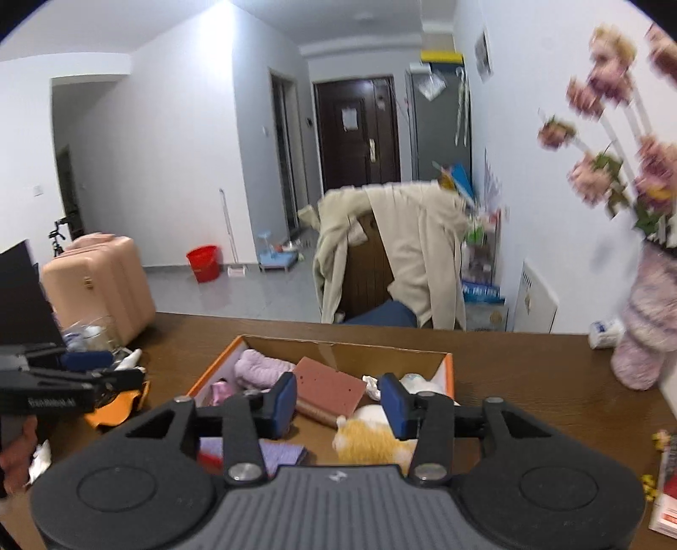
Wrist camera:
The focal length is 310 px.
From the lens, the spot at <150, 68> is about 2.0 meters away.
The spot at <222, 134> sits 2.3 meters from the camera.
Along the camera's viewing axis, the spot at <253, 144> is 2.6 meters out.
